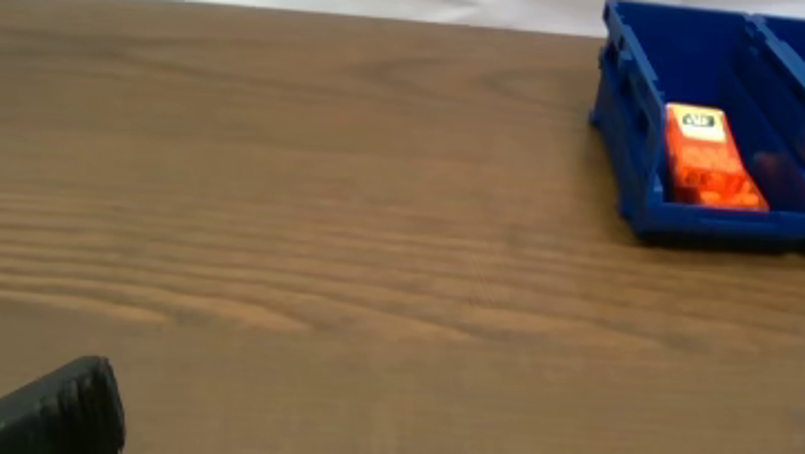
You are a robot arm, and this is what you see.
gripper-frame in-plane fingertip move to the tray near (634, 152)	right by 81 millimetres and down by 108 millimetres
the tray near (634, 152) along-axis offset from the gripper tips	287 millimetres
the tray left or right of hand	right
